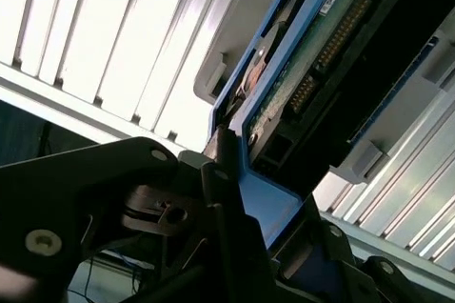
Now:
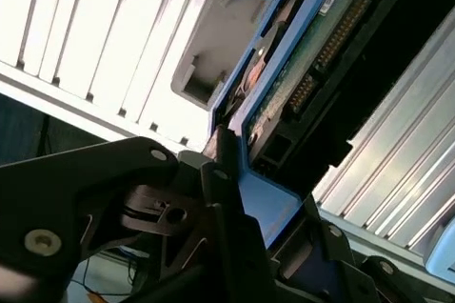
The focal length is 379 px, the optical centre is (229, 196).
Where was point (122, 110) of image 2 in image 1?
[135, 116]
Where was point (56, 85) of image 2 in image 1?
[59, 87]
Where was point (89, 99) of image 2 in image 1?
[98, 104]
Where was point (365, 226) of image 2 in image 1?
[408, 247]
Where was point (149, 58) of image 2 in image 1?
[169, 57]
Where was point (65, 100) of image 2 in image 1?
[69, 105]
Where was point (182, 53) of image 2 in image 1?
[206, 52]
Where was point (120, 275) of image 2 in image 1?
[123, 287]
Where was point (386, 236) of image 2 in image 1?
[432, 259]
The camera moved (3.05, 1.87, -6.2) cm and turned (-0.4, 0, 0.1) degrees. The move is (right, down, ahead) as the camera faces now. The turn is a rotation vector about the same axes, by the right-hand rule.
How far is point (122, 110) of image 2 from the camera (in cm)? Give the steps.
Match in image 1: (135, 116)
Lens distortion: small
With the camera's turn undone = (135, 116) rotated by (0.4, 0, -0.1) degrees = (135, 113)
Shift in x = 135 - 122 = 13 px
Pixels from centre = 135 - 229 = -94 px
Depth = (focal length * move right - pixels from centre * move ahead) / shift = (379 * 3.05 - (-94) * (-6.2)) / 13 = (1155.95 - 582.8) / 13 = 573.15 / 13 = 44.1 cm
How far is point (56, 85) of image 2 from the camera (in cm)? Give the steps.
Match in image 1: (59, 87)
Lens distortion: small
With the camera's turn undone = (59, 87) rotated by (0.4, 0, -0.1) degrees = (58, 84)
Shift in x = 58 - 56 = 2 px, too small to triangulate
Depth by eye ≈ 42.7 cm
